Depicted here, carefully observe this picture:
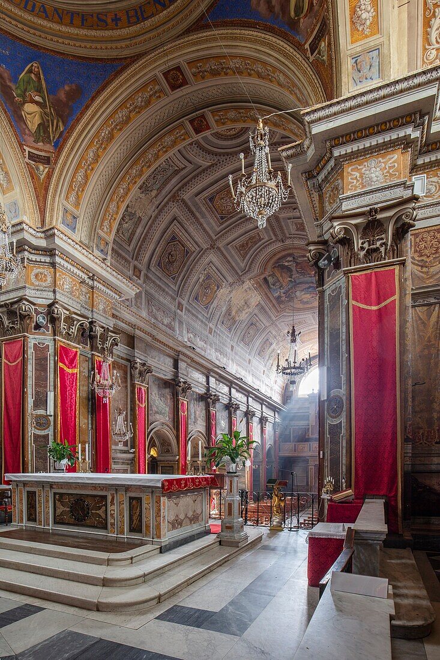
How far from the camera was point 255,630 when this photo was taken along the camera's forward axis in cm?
398

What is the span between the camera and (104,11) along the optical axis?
30.6 feet

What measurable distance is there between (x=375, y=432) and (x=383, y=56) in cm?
537

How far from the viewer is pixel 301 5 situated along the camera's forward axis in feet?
24.7

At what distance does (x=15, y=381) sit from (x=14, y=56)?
698 centimetres

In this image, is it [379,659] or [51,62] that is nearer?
[379,659]

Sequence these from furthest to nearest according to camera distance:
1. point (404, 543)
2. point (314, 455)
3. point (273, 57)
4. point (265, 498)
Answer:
point (314, 455)
point (265, 498)
point (273, 57)
point (404, 543)

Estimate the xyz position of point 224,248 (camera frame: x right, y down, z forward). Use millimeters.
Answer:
(182, -3105, 16859)

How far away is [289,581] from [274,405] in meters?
24.3

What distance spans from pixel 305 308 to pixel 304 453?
40.4ft

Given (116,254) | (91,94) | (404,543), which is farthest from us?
(116,254)

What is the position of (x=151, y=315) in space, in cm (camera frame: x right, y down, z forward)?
(-233, -48, 1514)

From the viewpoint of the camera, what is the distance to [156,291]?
15.6 m

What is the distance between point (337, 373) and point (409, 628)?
3825 mm

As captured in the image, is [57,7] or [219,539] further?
[57,7]

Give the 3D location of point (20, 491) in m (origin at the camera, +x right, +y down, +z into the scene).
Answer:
(-3.50, 2.83, 7.79)

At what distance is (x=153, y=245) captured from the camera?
14.6 metres

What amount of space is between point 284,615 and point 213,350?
15.7 m

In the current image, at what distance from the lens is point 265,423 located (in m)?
27.7

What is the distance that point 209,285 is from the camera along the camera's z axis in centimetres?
1811

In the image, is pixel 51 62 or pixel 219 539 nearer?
pixel 219 539

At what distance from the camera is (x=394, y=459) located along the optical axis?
559cm

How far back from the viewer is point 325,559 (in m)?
4.31
